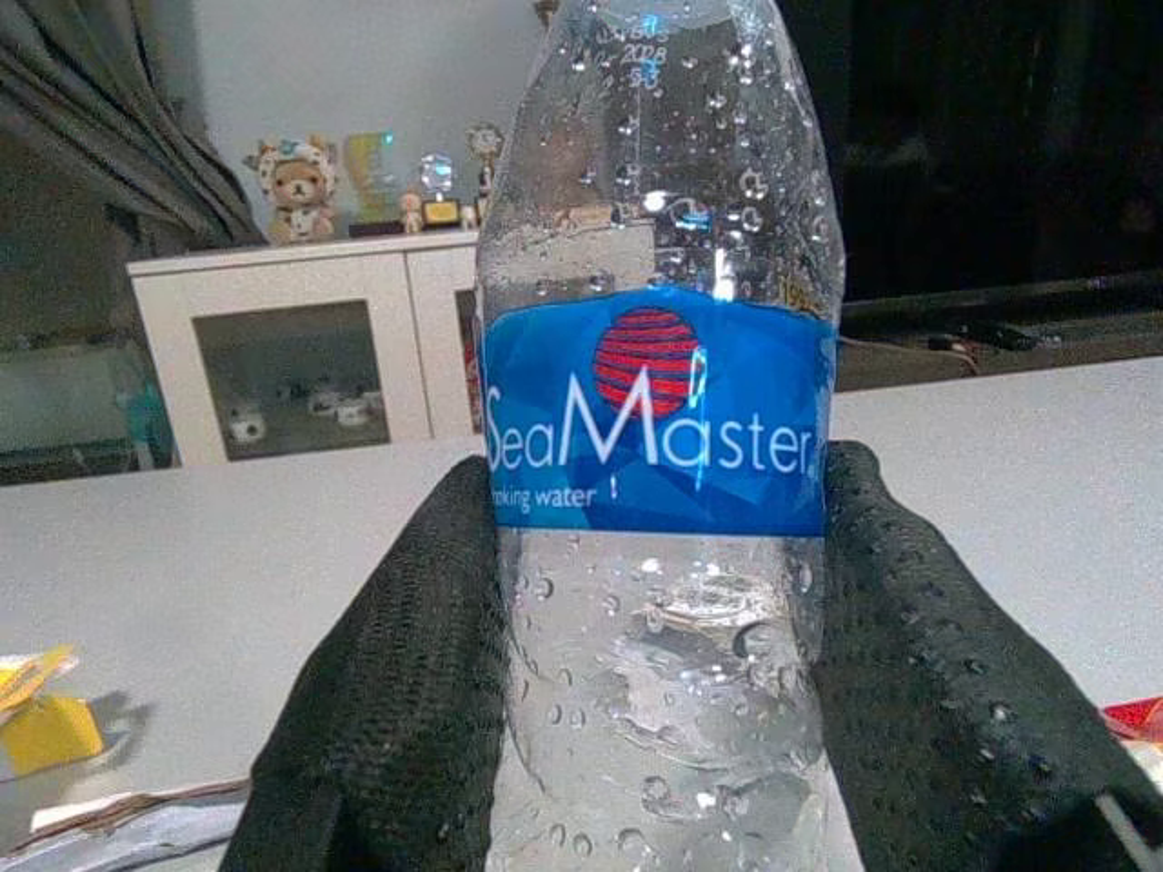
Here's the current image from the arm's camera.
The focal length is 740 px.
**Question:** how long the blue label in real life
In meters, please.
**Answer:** 0.040

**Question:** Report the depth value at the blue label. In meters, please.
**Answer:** 0.078

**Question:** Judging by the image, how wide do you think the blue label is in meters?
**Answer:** 0.026

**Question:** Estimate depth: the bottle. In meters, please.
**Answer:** 0.082

